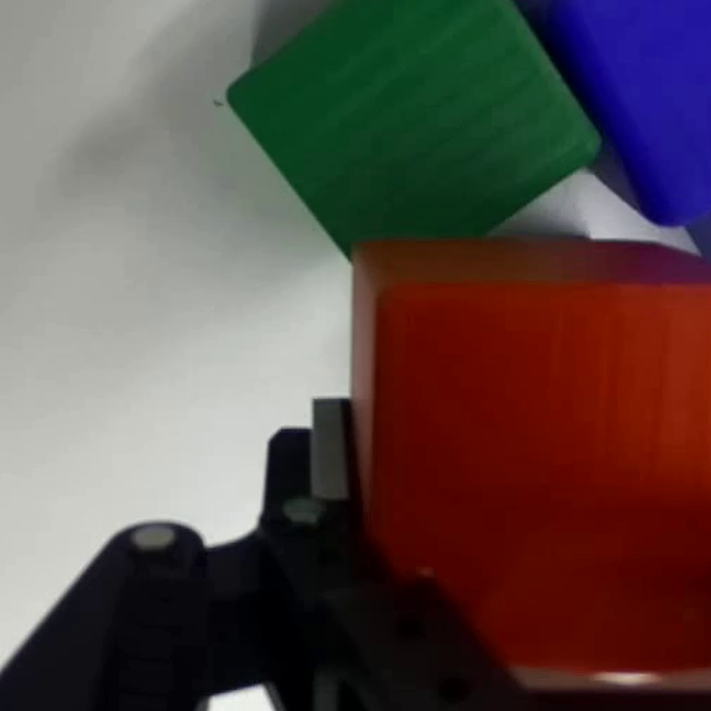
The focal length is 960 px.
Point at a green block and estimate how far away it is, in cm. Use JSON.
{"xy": [410, 114], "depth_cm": 16.9}
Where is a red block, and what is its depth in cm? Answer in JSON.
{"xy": [571, 375], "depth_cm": 11.6}
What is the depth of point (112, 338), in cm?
24.1
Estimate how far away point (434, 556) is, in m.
0.122
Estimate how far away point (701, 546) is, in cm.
12.1
